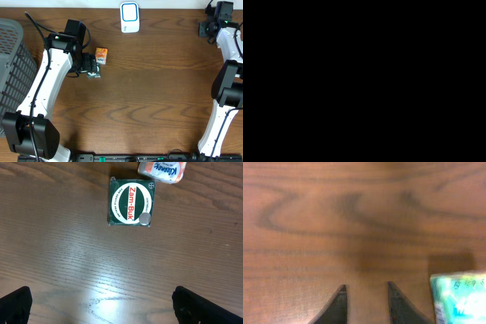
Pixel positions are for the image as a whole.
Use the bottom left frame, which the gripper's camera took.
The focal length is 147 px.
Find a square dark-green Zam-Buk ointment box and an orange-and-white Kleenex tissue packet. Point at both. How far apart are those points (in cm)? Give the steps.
Square dark-green Zam-Buk ointment box: pixel (130, 202), depth ≈ 20.1 cm
Orange-and-white Kleenex tissue packet: pixel (160, 171), depth ≈ 18.6 cm
Gap in the image plane ≈ 5.1 cm
Depth gap = 20.1 − 18.6 = 1.5 cm
Distance = √(gap in the image plane² + depth gap²) = √(5.1² + 1.5²) = 5.3 cm
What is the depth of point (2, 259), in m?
0.258
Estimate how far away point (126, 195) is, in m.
0.199
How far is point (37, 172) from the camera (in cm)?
21.6
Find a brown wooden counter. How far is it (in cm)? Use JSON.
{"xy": [45, 243], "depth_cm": 24.7}
